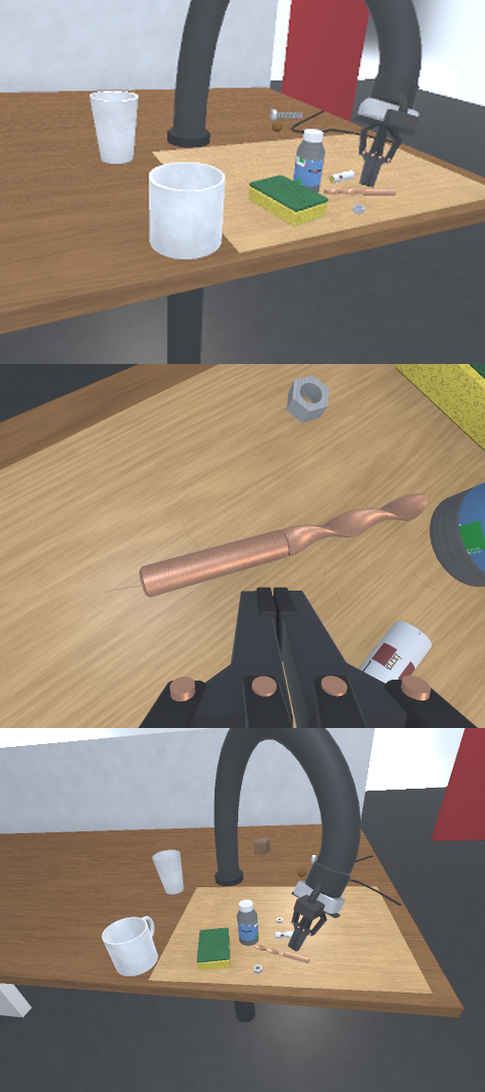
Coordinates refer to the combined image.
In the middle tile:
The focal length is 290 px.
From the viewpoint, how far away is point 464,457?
14.4cm

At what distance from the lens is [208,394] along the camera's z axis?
125 millimetres

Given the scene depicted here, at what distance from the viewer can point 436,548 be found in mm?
128

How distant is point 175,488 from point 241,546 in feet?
0.12

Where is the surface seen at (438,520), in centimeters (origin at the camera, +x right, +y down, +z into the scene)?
(8.8, -1.1, 12.7)

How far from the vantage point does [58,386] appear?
2.723 feet

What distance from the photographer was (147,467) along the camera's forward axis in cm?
11.4

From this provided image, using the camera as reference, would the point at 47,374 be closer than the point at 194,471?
No

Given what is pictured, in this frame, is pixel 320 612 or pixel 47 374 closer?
pixel 320 612

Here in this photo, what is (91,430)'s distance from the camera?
11.3 cm

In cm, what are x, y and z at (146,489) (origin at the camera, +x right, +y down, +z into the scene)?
(-3.8, -2.2, 11.2)

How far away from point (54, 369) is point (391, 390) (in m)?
1.03

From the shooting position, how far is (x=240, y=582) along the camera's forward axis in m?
0.11

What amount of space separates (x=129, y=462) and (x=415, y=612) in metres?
0.13

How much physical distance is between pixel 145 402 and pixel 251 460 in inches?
1.97

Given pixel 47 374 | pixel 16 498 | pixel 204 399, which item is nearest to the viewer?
pixel 16 498

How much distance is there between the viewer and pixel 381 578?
4.82 inches
